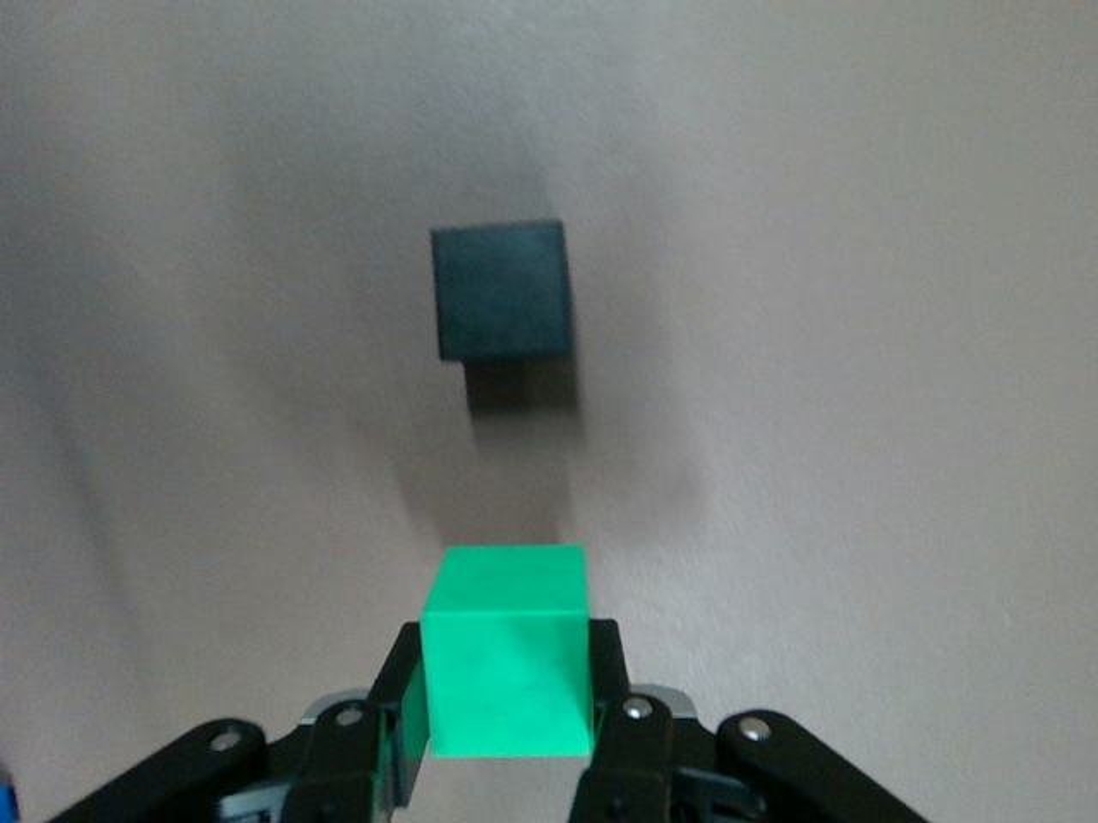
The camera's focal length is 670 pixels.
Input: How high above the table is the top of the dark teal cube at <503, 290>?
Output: Approx. 0.040 m
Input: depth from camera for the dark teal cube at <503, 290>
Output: Approx. 0.166 m
